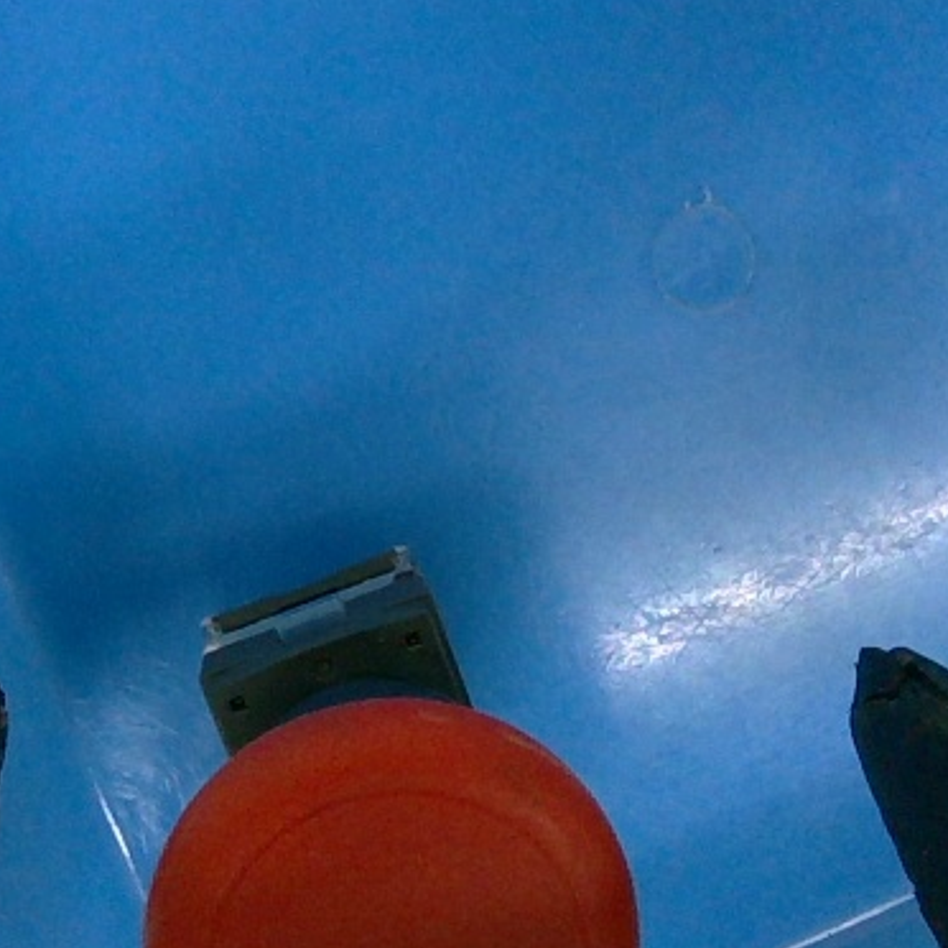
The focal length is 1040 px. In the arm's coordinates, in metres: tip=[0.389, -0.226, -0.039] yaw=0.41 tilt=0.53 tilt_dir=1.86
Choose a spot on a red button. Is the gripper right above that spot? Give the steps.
Red button: at (391, 875)
Where the gripper would land: (439, 700)
Offset right in the picture ~ -0.007 m
Offset up in the picture ~ -0.008 m
Picture right, in the arm's axes = (cos(yaw), sin(yaw)) = (cos(0.41), sin(0.41)) = (0.917, 0.399)
Picture up, in the arm's axes = (-sin(yaw), cos(yaw)) = (-0.399, 0.917)
Move = offset right * picture right + offset up * picture up = -0.007 * (0.917, 0.399) + (-0.008) * (-0.399, 0.917) = (-0.003, -0.010) m
New position = tip + move = (0.389, -0.226) + (-0.003, -0.010) = (0.386, -0.236) m
Length of the move = sqrt((-0.003)**2 + (-0.010)**2) = 0.010 m
Lined up (within 0.02 m)? 0.010 < 0.02, so yes
